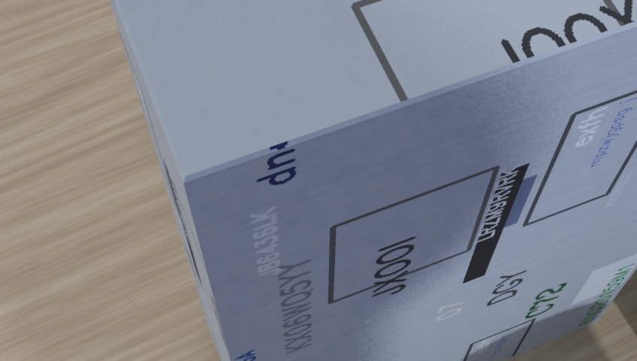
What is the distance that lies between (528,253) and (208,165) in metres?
0.146

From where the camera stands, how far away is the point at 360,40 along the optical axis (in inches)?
7.44

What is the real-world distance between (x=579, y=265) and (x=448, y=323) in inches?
1.93

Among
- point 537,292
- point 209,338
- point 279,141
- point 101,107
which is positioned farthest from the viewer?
point 101,107

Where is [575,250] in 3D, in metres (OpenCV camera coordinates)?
(0.083, 0.023, 0.308)

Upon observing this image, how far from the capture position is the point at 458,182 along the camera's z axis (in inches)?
8.82

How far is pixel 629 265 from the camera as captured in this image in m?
0.352

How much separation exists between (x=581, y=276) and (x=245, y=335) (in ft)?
0.461

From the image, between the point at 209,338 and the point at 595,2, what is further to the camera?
the point at 209,338

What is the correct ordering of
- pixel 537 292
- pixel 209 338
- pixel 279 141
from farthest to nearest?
1. pixel 209 338
2. pixel 537 292
3. pixel 279 141

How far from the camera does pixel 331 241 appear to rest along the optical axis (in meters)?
0.225

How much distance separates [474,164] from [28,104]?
307 mm

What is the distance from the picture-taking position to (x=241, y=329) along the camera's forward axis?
0.825 ft

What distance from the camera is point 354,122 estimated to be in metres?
0.181

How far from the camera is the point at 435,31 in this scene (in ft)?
0.624

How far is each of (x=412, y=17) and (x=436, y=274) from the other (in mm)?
104

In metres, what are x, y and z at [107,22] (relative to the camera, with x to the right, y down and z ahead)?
(-0.108, -0.081, 0.490)

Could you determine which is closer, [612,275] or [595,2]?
[595,2]

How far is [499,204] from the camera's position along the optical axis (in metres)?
0.246

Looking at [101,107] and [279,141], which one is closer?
[279,141]

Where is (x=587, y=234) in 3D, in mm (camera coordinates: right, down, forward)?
(84, 17, 298)

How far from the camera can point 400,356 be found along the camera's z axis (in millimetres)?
336

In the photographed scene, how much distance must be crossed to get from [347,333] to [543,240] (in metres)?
0.066
